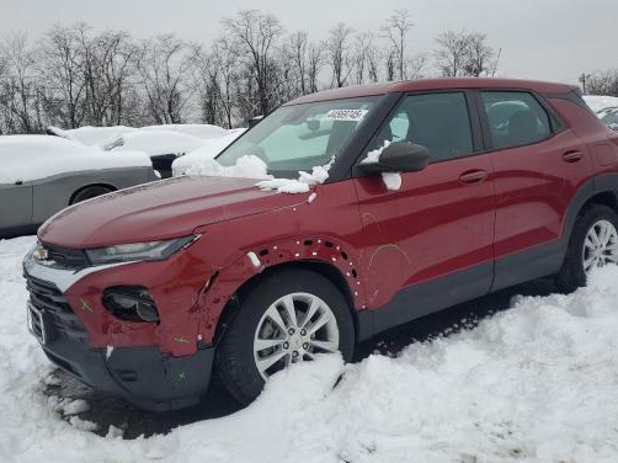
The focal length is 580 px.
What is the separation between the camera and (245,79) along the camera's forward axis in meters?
57.6

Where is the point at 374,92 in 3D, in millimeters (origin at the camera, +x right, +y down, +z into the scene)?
(414, -867, 3673)

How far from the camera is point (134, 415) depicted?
126 inches

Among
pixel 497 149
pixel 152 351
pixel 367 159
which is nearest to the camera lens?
pixel 152 351

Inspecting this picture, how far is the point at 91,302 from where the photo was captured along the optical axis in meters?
2.69

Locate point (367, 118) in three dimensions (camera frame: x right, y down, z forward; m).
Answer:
(0.35, -0.66, 3.45)

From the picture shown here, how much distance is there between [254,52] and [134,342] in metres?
56.3

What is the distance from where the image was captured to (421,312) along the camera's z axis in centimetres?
350

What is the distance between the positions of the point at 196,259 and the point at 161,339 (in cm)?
40

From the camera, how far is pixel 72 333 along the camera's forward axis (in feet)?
9.17

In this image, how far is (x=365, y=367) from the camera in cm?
314

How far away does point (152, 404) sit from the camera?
110 inches

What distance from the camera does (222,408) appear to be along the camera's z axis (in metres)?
3.13

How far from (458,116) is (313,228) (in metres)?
1.48

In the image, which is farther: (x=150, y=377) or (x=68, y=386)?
(x=68, y=386)

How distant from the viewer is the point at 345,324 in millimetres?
3148

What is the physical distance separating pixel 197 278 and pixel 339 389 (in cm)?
98

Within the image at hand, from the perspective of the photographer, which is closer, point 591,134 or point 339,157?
point 339,157

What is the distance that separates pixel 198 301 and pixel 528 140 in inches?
105

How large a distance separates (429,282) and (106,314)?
182 cm

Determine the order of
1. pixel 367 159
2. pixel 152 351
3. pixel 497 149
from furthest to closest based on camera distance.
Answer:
pixel 497 149, pixel 367 159, pixel 152 351

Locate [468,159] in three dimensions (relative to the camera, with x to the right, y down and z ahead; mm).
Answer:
(1018, -460, 3695)
